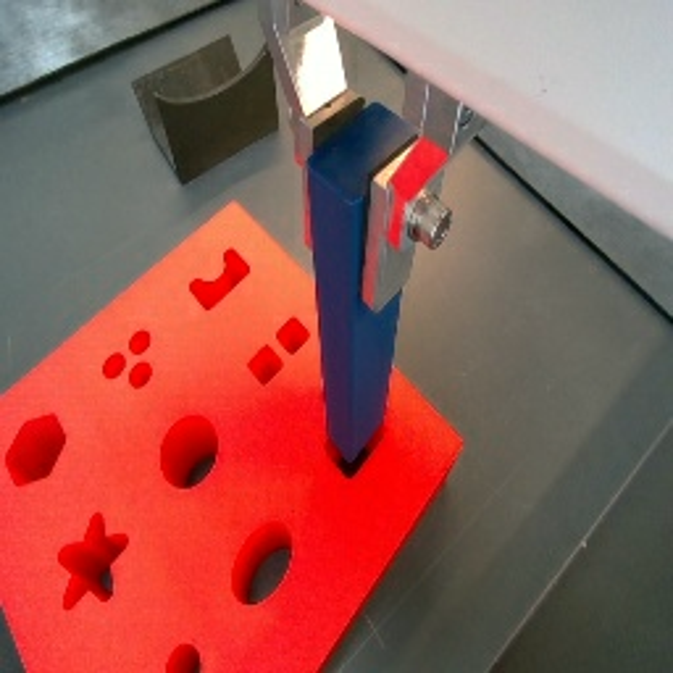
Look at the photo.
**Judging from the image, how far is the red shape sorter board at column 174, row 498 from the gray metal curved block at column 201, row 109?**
0.282 m or so.

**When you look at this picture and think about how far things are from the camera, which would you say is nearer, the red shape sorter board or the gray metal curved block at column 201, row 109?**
The red shape sorter board is closer.

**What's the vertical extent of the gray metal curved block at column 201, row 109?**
It's 0.068 m tall.

